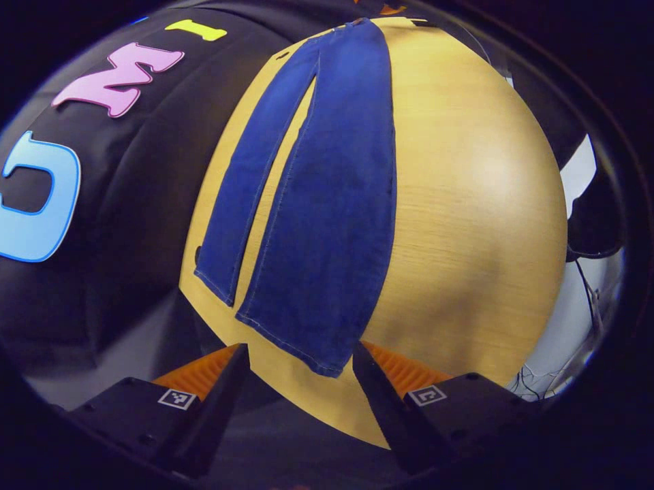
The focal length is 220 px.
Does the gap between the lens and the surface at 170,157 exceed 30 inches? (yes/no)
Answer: No.
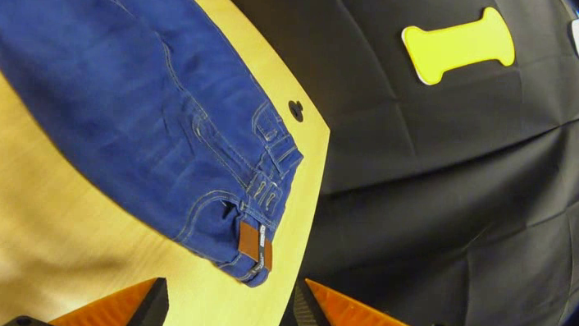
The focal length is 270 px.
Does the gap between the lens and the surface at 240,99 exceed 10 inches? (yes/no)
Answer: Yes.
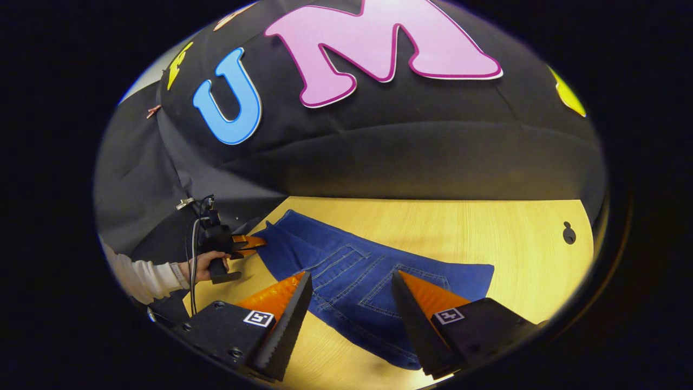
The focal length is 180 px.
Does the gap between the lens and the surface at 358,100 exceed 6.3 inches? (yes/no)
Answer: Yes.
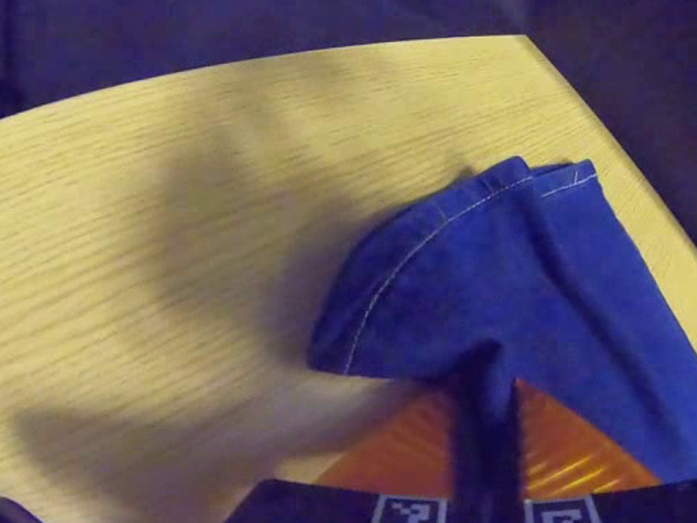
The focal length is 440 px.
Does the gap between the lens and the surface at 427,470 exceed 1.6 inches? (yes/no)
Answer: Yes.
